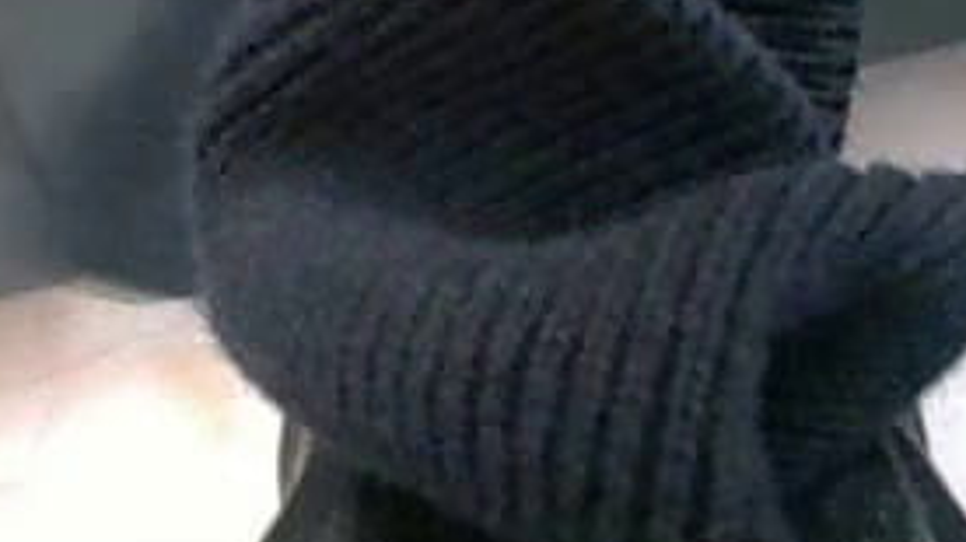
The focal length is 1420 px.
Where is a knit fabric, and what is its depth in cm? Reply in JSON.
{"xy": [649, 382], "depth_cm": 5.7}
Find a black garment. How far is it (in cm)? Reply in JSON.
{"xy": [467, 68], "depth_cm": 7.1}
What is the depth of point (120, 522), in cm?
96.0
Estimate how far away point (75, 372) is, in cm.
106.3
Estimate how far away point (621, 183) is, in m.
0.073
